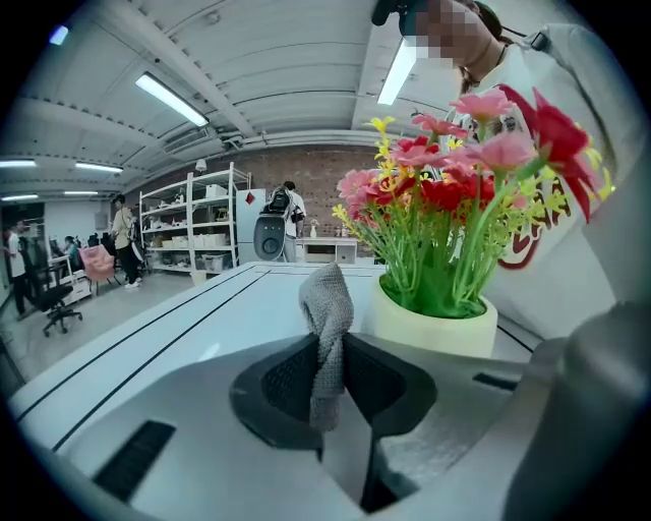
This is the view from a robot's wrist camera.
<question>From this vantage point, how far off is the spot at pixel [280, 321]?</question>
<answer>0.20 metres</answer>
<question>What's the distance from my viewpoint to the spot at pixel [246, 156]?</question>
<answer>2.67 metres</answer>
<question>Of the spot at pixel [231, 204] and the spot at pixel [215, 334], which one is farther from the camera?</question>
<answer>the spot at pixel [231, 204]</answer>
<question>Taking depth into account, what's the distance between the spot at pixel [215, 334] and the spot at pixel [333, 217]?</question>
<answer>2.93 metres</answer>
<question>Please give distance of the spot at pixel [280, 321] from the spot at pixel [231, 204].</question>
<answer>2.80 metres</answer>
